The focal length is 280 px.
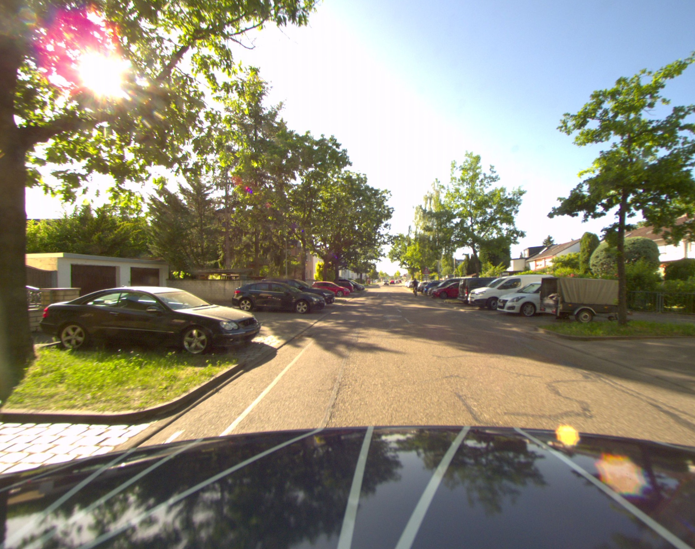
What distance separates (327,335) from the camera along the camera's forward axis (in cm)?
899

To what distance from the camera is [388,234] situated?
38.1m

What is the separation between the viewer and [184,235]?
19.1 metres

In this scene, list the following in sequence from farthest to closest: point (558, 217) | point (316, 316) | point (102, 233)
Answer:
point (102, 233) → point (316, 316) → point (558, 217)

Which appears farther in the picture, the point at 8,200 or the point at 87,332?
the point at 87,332

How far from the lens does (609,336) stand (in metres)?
7.04

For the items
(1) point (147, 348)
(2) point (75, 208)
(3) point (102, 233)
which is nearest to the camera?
(2) point (75, 208)

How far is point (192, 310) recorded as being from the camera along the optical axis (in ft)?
23.5

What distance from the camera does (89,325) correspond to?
649 centimetres

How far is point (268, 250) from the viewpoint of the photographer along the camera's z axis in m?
23.6

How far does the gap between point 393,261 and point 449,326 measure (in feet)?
204

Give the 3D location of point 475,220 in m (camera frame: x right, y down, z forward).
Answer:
(8.45, -3.50, 17.88)

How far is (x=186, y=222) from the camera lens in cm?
1933

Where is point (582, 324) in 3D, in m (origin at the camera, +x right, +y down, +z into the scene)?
(7.32, 1.55, 8.11)

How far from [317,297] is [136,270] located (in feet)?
37.8

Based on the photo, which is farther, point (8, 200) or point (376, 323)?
point (376, 323)

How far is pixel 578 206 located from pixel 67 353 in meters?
13.4

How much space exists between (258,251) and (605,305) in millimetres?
22869

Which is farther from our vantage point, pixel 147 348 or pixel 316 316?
pixel 316 316

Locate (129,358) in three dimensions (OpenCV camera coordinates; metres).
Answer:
(-4.67, 1.83, 6.58)

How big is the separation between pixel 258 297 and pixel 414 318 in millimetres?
7375

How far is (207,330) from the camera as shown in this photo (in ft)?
20.3

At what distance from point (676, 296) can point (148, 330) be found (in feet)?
61.4
